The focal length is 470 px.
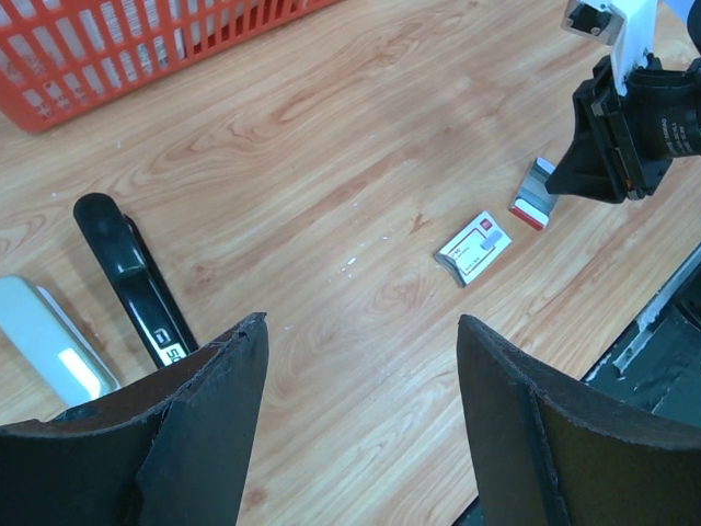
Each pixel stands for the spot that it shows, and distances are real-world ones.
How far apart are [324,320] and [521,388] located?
308 mm

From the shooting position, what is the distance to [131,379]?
0.348m

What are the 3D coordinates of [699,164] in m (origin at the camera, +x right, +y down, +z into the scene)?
(0.407, -0.115, 0.536)

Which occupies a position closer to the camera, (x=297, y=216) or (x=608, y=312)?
(x=297, y=216)

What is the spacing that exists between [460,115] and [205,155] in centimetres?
25.7

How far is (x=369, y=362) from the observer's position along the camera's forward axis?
38.7cm

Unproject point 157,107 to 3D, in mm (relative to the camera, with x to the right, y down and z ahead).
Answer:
(-169, -136, 420)

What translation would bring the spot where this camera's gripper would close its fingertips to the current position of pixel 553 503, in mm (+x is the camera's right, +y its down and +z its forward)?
(29, 19, -76)

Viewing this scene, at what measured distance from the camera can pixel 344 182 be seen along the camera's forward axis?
43.4 centimetres

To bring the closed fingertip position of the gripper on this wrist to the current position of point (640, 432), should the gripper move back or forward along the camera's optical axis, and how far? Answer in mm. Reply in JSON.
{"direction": "back", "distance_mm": 87}

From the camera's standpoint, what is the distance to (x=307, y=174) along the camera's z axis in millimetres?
429

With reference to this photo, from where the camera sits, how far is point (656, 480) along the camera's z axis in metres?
0.049

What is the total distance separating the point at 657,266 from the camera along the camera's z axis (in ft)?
1.565

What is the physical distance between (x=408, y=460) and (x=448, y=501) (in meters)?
0.044

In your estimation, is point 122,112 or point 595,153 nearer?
point 595,153

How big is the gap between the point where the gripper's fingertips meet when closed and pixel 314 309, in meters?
0.246

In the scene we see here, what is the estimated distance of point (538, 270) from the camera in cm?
44.7

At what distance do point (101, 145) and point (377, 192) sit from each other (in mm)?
238

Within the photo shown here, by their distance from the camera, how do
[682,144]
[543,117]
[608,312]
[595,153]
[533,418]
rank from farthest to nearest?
1. [543,117]
2. [608,312]
3. [595,153]
4. [682,144]
5. [533,418]

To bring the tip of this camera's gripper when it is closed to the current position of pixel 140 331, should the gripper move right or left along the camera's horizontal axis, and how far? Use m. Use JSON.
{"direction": "left", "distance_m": 0.146}

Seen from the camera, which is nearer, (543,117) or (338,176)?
(338,176)

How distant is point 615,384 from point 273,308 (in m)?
0.315

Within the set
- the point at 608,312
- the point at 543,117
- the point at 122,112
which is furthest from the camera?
the point at 543,117

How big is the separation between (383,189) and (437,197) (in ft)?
0.173

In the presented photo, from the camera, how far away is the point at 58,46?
0.322 m

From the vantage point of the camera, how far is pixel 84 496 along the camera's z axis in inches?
2.16

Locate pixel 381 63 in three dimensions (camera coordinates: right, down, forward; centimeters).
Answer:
(3.2, -20.5, 48.7)
